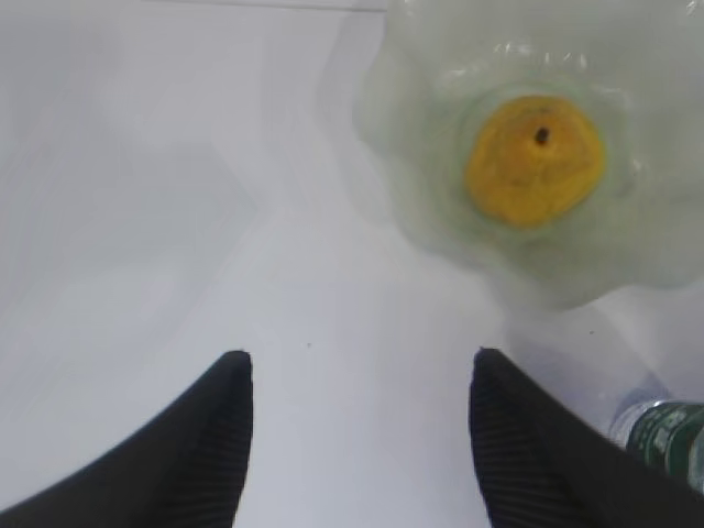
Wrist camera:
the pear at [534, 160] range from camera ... 0.26 metres
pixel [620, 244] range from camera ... 0.31 metres
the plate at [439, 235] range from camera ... 0.33 metres
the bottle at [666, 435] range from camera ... 0.25 metres
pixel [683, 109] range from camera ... 0.32 metres
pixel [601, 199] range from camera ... 0.33 metres
